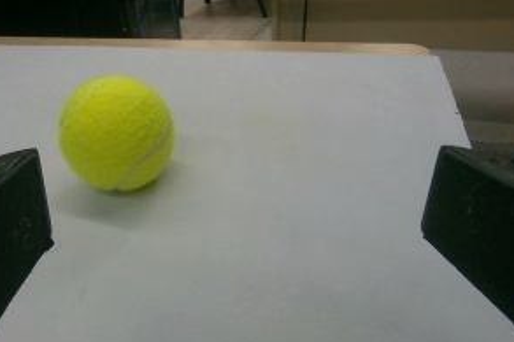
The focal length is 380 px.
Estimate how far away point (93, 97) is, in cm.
19.7
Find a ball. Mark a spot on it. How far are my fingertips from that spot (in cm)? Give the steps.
Where the fingertips would meet: pixel (238, 190), depth ~ 11.2 cm
Ball: pixel (118, 134), depth ~ 19.2 cm
Forward = object depth - fingertip depth = 19.2 - 11.2 = 8.0 cm
Right of the fingertips ~ -5.4 cm
Down from the fingertips ~ -2.4 cm
Distance = sqrt(forward**2 + right**2 + down**2) = sqrt(8.0**2 + (-5.4)**2 + (-2.4)**2) = 9.9 cm
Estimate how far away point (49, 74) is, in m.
0.425
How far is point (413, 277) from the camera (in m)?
0.158
